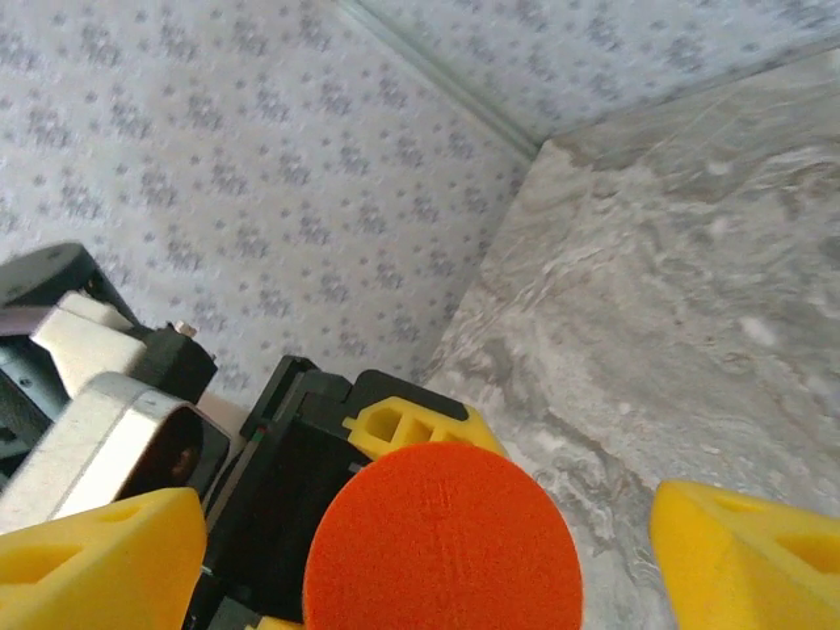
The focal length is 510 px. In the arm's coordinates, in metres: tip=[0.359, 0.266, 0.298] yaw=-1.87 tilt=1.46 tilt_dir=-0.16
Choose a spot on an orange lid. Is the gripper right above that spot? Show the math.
Orange lid: at (441, 537)
Where the gripper would land: (427, 509)
Offset right in the image: about 0.002 m
Offset up in the image: about -0.007 m
Image right, in the arm's axes = (cos(yaw), sin(yaw)) = (cos(-1.87), sin(-1.87)) = (-0.295, -0.956)
Image up, in the arm's axes = (-sin(yaw), cos(yaw)) = (0.956, -0.295)
Move = offset right * image right + offset up * image up = 0.002 * (-0.295, -0.956) + (-0.007) * (0.956, -0.295) = (-0.007, 0.000) m
Target = tip + move = (0.359, 0.266) + (-0.007, 0.000) = (0.352, 0.266) m
Distance to move = sqrt((-0.007)^2 + 0.000^2) = 0.007 m
Lined up (within 0.02 m)? 0.007 < 0.02, so yes
